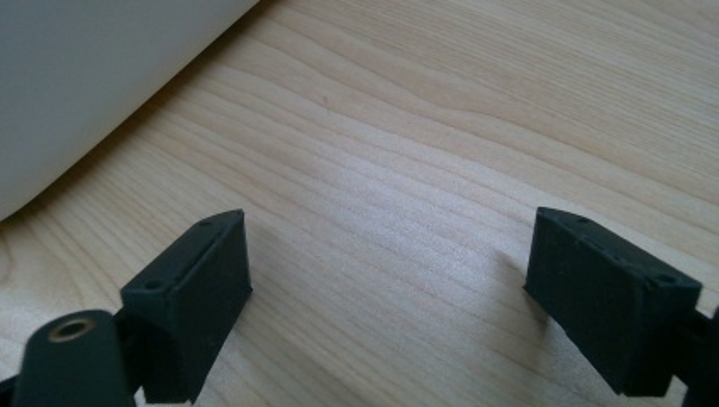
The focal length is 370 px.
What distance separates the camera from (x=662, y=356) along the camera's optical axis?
0.061m

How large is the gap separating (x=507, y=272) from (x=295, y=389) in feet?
0.223

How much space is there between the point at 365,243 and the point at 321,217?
16 mm

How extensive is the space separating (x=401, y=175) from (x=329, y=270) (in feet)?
0.134

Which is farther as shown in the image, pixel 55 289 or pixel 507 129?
pixel 507 129

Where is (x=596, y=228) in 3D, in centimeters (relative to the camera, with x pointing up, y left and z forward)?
(-0.5, -5.0, 7.8)

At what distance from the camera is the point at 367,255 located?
11.2 cm

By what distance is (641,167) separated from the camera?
128 millimetres

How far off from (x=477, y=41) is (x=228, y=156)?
0.379 ft

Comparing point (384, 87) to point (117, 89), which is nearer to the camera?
point (117, 89)

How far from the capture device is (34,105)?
0.103 meters

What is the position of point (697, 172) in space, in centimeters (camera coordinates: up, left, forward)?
(1.1, -11.8, 12.7)

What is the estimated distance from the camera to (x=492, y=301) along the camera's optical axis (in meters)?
0.105

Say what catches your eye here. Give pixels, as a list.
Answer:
- bin wall [83,77]

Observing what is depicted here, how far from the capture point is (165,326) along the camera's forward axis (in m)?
0.059

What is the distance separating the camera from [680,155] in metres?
0.130

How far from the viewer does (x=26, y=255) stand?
0.111m

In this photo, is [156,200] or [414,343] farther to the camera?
[156,200]
